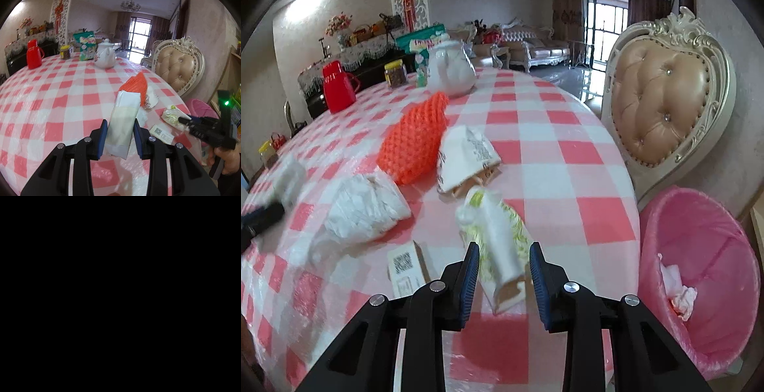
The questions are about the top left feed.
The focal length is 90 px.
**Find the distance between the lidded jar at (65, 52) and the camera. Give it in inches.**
Maybe 22.0in.

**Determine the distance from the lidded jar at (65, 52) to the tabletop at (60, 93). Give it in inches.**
Roughly 18.5in in a straight line.

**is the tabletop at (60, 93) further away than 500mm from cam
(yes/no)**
no

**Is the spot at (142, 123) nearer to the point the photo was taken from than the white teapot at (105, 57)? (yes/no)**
yes

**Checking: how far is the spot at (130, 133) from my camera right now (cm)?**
10.9cm or so.

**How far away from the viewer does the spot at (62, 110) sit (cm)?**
About 23.9cm.

